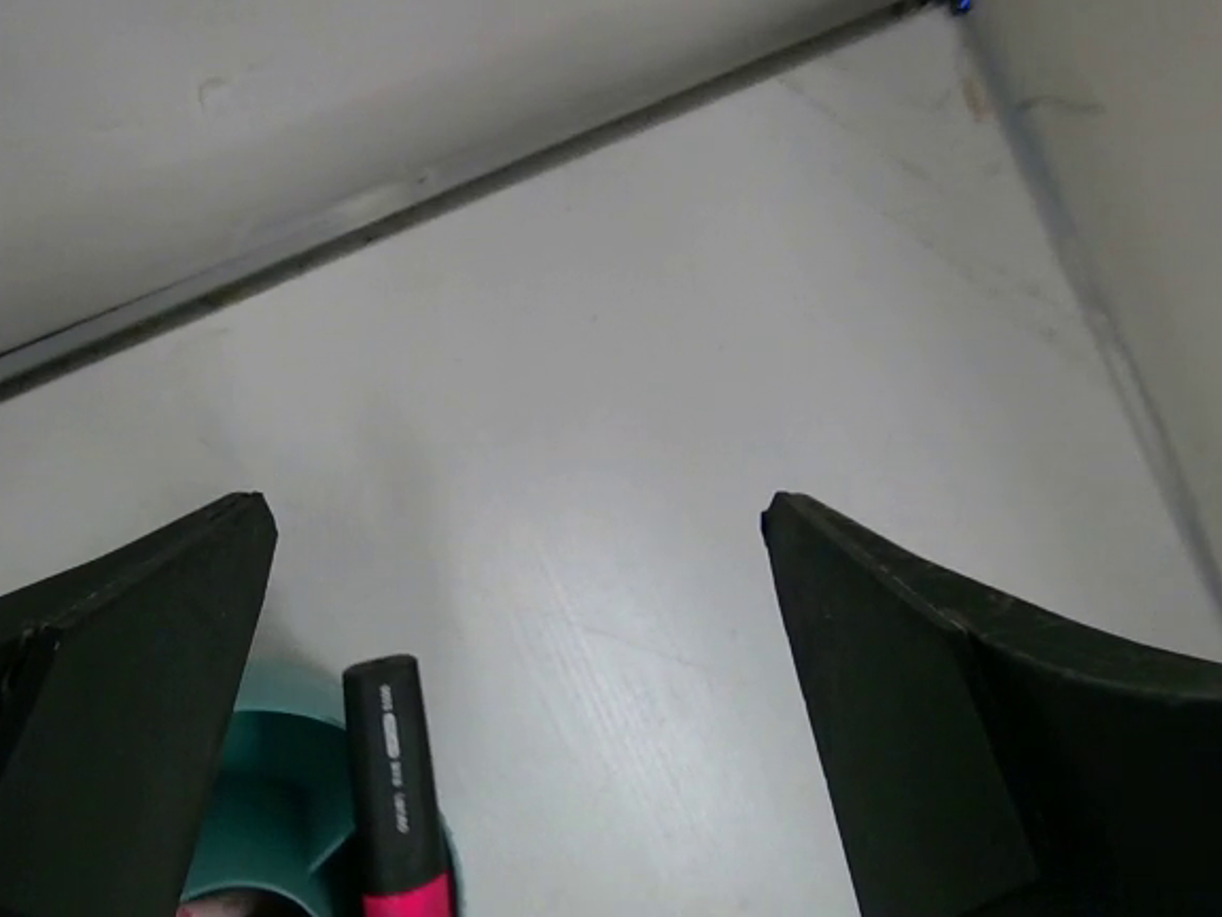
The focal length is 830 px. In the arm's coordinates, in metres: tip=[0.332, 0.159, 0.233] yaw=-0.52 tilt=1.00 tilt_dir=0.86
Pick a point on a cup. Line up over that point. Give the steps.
Cup: pixel (291, 801)
Going straight down, the gripper lands at: (390, 499)
Error right in the picture ≈ -0.040 m
Error up in the picture ≈ -0.107 m
Picture right, in the arm's axes = (cos(yaw), sin(yaw)) = (cos(-0.52), sin(-0.52)) = (0.868, -0.497)
Picture up, in the arm's axes = (-sin(yaw), cos(yaw)) = (0.497, 0.868)
Move = error right × picture right + error up × picture up = -0.040 × (0.868, -0.497) + (-0.107) × (0.497, 0.868) = (-0.088, -0.073) m
New position = tip + move = (0.332, 0.159) + (-0.088, -0.073) = (0.244, 0.086) m
Distance to move = √((-0.088)² + (-0.073)²) = 0.114 m
Lined up to begin with (within 0.02 m)? 0.114 ≥ 0.02, so no
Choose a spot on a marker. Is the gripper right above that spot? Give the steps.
Marker: pixel (387, 748)
Going straight down, the gripper lands at: (390, 499)
Error right in the picture ≈ -0.011 m
Error up in the picture ≈ -0.075 m
Picture right, in the arm's axes = (cos(yaw), sin(yaw)) = (cos(-0.52), sin(-0.52)) = (0.868, -0.497)
Picture up, in the arm's axes = (-sin(yaw), cos(yaw)) = (0.497, 0.868)
Move = error right × picture right + error up × picture up = -0.011 × (0.868, -0.497) + (-0.075) × (0.497, 0.868) = (-0.047, -0.060) m
New position = tip + move = (0.332, 0.159) + (-0.047, -0.060) = (0.285, 0.099) m
Distance to move = √((-0.047)² + (-0.060)²) = 0.076 m
Lined up (within 0.02 m)? 0.076 ≥ 0.02, so no
